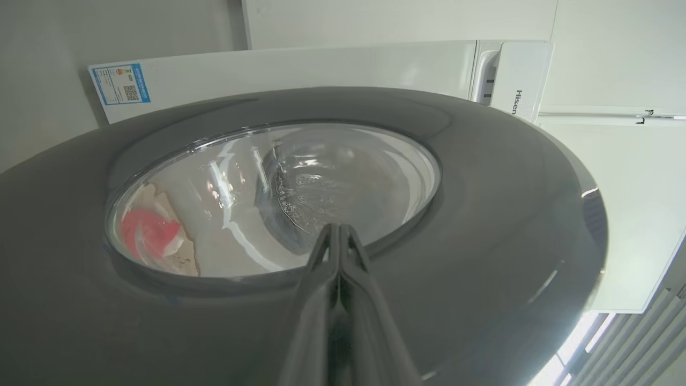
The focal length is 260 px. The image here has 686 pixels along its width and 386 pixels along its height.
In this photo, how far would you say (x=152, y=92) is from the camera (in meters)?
0.408

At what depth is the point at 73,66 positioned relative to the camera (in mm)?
423

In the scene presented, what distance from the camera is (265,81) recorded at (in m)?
0.389

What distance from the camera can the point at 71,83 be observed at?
1.391ft

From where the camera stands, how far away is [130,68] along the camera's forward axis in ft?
1.289

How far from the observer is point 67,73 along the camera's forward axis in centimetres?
41.9
